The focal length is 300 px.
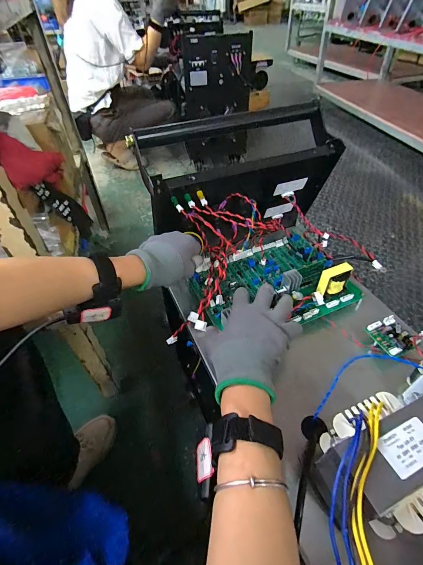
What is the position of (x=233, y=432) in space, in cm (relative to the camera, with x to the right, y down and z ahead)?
(2.0, 13.5, 26.8)

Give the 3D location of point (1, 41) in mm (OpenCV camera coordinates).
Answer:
(-1317, -1508, 1878)

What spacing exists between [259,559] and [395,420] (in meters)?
0.158

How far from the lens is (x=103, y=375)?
70.3 cm

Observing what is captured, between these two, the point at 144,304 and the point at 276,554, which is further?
the point at 144,304

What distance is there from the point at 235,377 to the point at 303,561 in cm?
17.3

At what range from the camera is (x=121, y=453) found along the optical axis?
73.5 cm

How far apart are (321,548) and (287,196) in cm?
45.9

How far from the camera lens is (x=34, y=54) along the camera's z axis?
6.239 ft

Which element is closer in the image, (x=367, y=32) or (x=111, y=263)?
(x=111, y=263)

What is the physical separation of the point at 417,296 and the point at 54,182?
3.882 feet

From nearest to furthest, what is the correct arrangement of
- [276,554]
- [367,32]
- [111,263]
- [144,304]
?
[276,554] < [111,263] < [144,304] < [367,32]

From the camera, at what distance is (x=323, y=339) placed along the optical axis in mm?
454

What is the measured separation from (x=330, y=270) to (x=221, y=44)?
1.258m

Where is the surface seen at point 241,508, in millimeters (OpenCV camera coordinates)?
(23, 172, 227)

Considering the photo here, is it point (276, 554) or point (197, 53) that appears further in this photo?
point (197, 53)

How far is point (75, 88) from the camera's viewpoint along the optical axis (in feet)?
4.600

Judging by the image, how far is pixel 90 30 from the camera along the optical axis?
1276 mm

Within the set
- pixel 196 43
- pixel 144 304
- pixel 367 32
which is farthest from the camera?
pixel 367 32

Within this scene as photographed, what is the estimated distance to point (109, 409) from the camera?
2.688 feet

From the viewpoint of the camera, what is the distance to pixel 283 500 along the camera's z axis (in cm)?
23.3

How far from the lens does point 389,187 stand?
1507 mm

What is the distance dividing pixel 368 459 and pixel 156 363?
0.662 meters
